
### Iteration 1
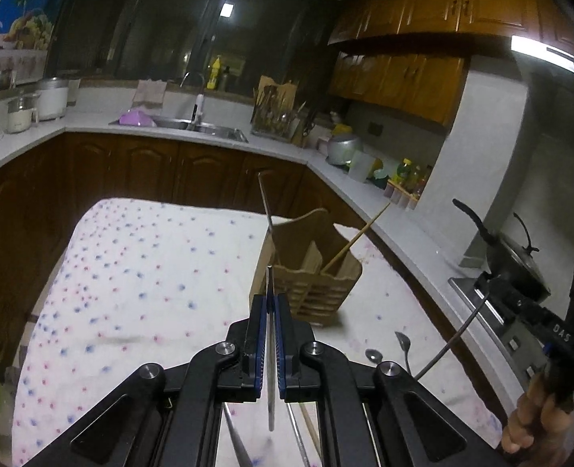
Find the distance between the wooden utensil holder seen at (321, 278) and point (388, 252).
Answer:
50.6 cm.
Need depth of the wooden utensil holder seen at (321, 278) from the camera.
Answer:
35.1 cm.
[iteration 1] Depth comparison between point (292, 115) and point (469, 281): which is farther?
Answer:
Point (292, 115).

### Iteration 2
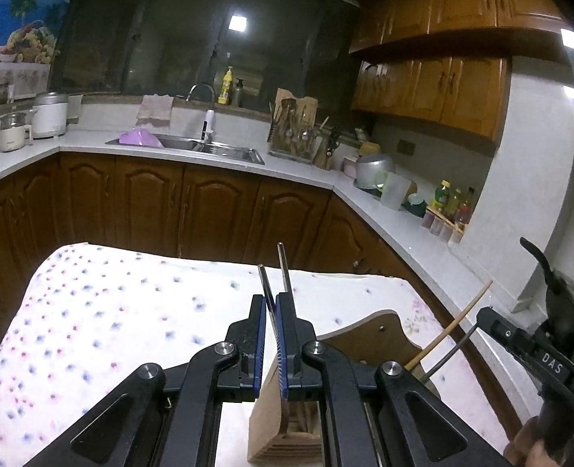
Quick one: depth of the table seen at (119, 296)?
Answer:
30.2 cm.
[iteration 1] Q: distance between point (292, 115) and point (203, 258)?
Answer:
139.8 cm.
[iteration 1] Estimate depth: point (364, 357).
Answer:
37.9 cm.
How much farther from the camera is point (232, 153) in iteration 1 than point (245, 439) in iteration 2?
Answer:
105.3 cm.
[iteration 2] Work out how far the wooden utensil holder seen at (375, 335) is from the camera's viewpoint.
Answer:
17.2 cm.
